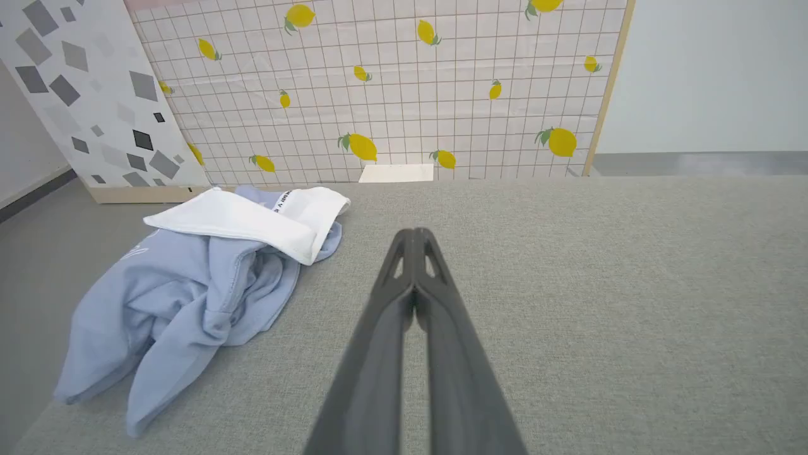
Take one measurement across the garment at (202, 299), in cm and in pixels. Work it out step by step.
Real span ≈ 11.2 cm
Endpoints: (138, 244), (249, 339)
Span in pixels = √((249 − 138)² + (339 − 244)²) = 146 px
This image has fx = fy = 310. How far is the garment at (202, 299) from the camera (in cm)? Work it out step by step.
Depth = focal length × real span ÷ span in pixels = 310 × 11.2 ÷ 146 = 23.8 cm
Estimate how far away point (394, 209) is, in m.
0.39
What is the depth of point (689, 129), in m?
1.00
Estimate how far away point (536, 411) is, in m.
0.19
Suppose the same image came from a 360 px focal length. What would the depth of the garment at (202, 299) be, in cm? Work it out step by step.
Depth = focal length × real span ÷ span in pixels = 360 × 11.2 ÷ 146 = 27.6 cm
